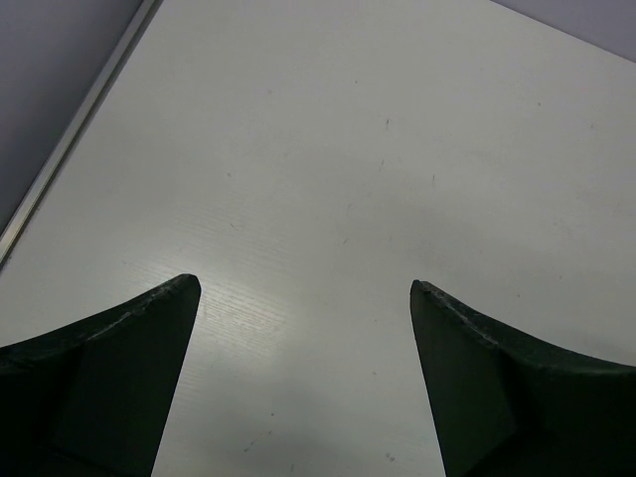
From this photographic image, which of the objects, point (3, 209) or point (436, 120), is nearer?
point (3, 209)

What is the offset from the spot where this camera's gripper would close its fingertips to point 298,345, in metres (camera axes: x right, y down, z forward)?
(-0.012, 0.082, 0.224)

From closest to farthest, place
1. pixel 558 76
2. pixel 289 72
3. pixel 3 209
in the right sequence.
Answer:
pixel 3 209 < pixel 289 72 < pixel 558 76

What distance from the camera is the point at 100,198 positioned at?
1.230 feet

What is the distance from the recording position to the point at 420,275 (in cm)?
41.6

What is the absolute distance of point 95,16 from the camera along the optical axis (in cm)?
42.0

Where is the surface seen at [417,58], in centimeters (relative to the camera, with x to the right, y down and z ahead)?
(12.8, -23.5, 49.5)

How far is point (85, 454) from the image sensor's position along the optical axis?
3.18 inches

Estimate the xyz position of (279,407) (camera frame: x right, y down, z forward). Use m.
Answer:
(-0.035, 0.152, 0.356)

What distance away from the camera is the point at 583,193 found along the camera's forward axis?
488 millimetres

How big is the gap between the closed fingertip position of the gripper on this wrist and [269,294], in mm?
238

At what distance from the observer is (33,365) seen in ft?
0.21

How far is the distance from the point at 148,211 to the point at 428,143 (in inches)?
12.62

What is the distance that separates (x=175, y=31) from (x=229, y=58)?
0.221ft

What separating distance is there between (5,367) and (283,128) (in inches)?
15.69

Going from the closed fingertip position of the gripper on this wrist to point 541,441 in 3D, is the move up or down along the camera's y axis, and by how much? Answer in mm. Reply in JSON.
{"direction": "down", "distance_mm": 17}

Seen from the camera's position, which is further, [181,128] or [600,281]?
[600,281]

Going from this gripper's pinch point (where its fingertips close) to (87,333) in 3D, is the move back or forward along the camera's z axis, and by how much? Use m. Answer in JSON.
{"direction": "back", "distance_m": 0.062}

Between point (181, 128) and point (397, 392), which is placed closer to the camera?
point (397, 392)

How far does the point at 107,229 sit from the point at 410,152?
1.093 feet

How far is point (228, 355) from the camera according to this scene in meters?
0.36

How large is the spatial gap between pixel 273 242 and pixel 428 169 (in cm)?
20.2

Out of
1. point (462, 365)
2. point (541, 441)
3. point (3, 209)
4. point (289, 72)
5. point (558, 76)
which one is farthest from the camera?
point (558, 76)

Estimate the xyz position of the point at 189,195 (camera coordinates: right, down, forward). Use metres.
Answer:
(-0.129, -0.047, 0.392)

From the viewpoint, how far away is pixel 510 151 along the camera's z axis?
0.48 m

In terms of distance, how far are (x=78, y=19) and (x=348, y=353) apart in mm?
440

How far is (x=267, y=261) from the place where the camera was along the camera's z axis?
1.277 feet
